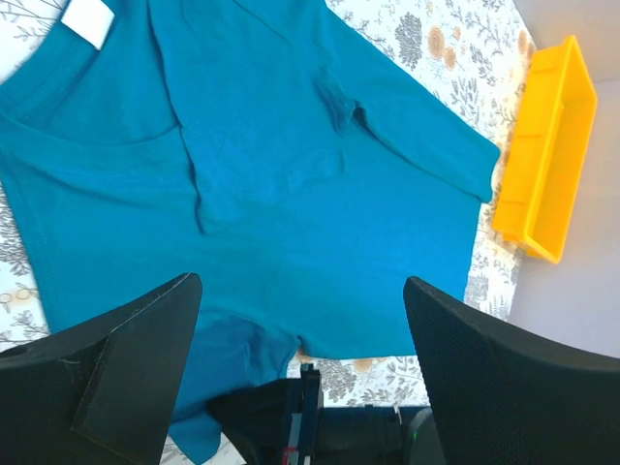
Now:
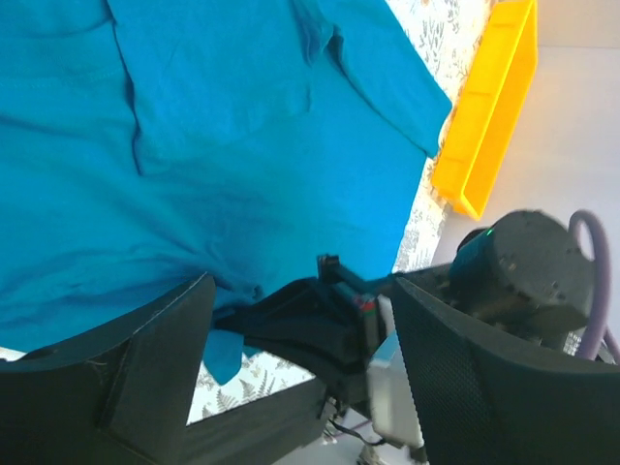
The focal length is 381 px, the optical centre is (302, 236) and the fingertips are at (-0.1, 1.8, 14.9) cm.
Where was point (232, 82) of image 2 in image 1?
[272, 156]
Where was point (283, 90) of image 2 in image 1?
[317, 157]
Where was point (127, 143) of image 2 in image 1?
[191, 210]
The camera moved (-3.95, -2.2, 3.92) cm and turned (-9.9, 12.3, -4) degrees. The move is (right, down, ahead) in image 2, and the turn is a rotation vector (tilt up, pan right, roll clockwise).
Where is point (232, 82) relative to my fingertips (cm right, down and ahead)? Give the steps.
In image 1: (272, 156)
Lens distortion: small
Without the rotation = (272, 156) rotated by (9.9, -12.3, 4) degrees = (191, 74)
Disparity in x = 191 - 232 = -41 px
Pixels from centre = 191 - 302 = -111 px
Depth = (focal length * move right - pixels from centre * move ahead) / disparity = (381 * (-3.95) - (-111) * 3.92) / (-41) = (-1504.95 - (-435.12)) / (-41) = -1069.83 / (-41) = 26.1 cm
Right of the camera = (x - centre x) * depth / focal length = (232 - 302) * 26.1 / 381 = -4.8 cm
Down from the camera = (y - centre y) * depth / focal length = (82 - 236) * 26.1 / 381 = -10.5 cm
Offset = (right, down, depth) - fingertips = (-4.8, -10.5, 26.1) - (-0.1, 1.8, 14.9) = (-4.7, -12.3, 11.2) cm
Between the fingers? no
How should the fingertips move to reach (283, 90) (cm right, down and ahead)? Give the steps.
In image 1: (317, 157)
Lens distortion: small
Without the rotation = (317, 157) rotated by (9.9, -12.3, 4) degrees = (241, 82)
Disparity in x = 241 - 283 = -42 px
Pixels from centre = 241 - 302 = -61 px
Depth = (focal length * move right - pixels from centre * move ahead) / disparity = (381 * (-3.95) - (-61) * 3.92) / (-42) = (-1504.95 - (-239.12)) / (-42) = -1265.83 / (-42) = 30.1 cm
Right of the camera = (x - centre x) * depth / focal length = (283 - 302) * 30.1 / 381 = -1.5 cm
Down from the camera = (y - centre y) * depth / focal length = (90 - 236) * 30.1 / 381 = -11.5 cm
Offset = (right, down, depth) - fingertips = (-1.5, -11.5, 30.1) - (-0.1, 1.8, 14.9) = (-1.4, -13.3, 15.2) cm
Between the fingers? no
